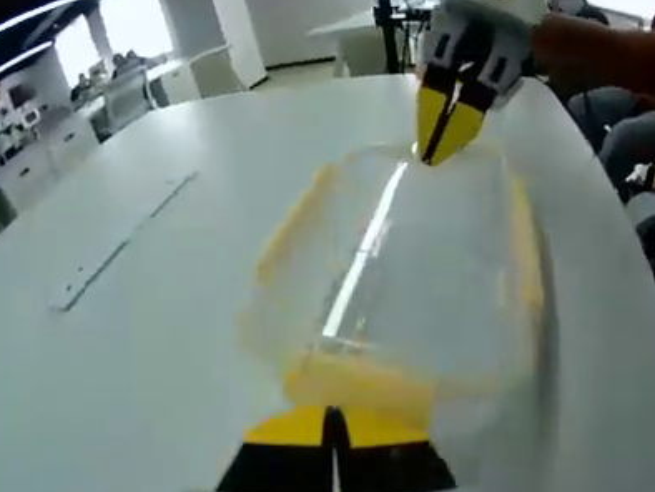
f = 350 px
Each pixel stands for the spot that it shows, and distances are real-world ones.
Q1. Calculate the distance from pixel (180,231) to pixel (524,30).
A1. Around 39.6cm, point to point.

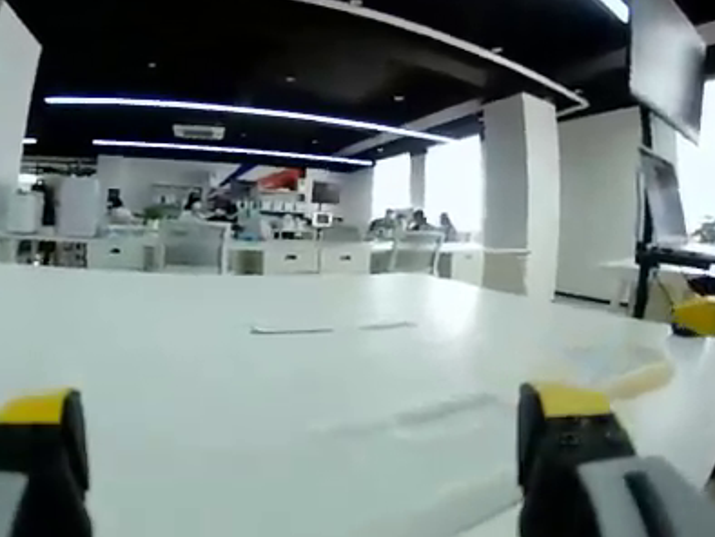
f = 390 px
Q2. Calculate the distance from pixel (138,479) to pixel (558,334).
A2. Around 65.7cm, point to point.

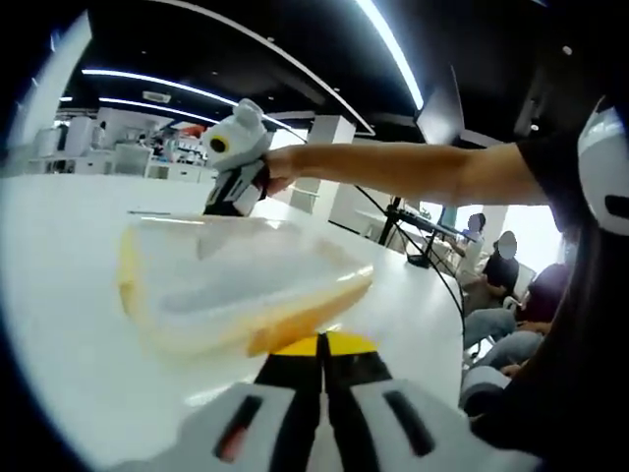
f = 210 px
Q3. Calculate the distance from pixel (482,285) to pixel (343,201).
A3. Around 427.6cm, point to point.

